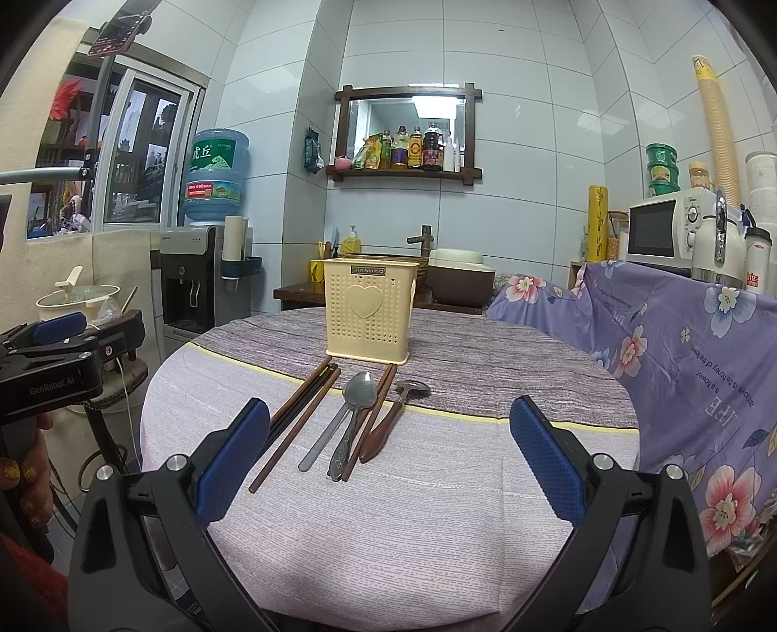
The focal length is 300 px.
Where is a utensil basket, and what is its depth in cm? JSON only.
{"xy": [370, 295], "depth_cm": 43.8}
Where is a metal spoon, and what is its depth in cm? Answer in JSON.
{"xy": [357, 391], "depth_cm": 32.4}
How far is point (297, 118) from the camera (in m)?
1.035
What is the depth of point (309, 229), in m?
1.340
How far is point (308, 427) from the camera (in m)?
0.279
